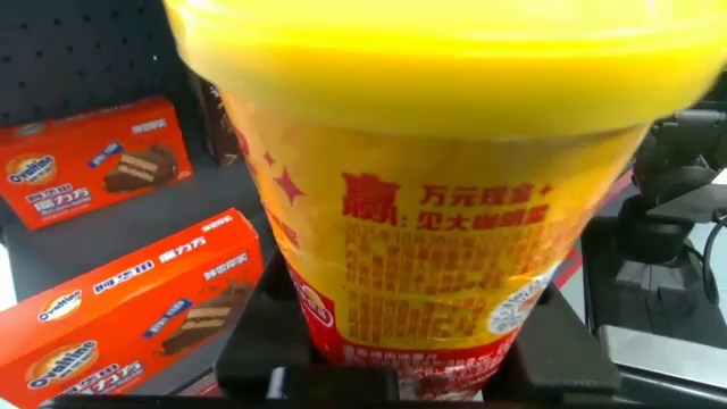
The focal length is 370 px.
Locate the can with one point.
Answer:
(456, 227)

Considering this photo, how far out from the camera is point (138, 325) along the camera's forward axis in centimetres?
26.2
